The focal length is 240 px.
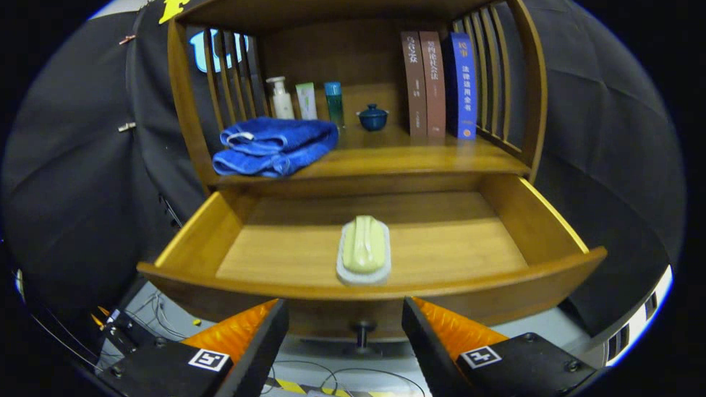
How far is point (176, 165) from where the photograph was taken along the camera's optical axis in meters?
0.99

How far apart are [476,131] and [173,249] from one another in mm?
607

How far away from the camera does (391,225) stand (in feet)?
1.29

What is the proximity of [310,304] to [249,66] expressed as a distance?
2.074 feet

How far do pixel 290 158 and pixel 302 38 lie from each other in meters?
0.46

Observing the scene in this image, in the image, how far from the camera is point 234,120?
425 mm

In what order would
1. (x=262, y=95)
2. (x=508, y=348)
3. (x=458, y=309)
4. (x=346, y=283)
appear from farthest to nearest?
(x=262, y=95), (x=346, y=283), (x=458, y=309), (x=508, y=348)

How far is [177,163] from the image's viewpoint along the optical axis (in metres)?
0.99

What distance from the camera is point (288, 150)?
34.6 centimetres

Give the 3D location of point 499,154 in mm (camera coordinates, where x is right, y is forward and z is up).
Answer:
(255, 349, 91)

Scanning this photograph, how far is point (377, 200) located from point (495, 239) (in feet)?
0.78

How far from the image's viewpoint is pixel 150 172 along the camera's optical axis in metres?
0.90

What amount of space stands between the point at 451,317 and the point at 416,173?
242 millimetres

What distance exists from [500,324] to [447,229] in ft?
0.66

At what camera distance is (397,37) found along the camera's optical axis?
46.5 cm

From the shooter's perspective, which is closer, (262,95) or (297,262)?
(297,262)

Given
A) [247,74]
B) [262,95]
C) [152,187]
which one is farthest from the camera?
[152,187]

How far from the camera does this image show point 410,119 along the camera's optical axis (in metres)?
0.45

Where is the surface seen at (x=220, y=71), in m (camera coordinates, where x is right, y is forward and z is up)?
(-0.275, 0.369, 0.313)

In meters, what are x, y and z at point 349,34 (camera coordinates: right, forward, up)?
(-0.006, 0.471, 0.492)

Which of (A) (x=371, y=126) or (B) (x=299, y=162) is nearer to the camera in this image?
(B) (x=299, y=162)

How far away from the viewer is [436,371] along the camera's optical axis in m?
0.07

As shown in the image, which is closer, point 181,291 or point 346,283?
point 181,291
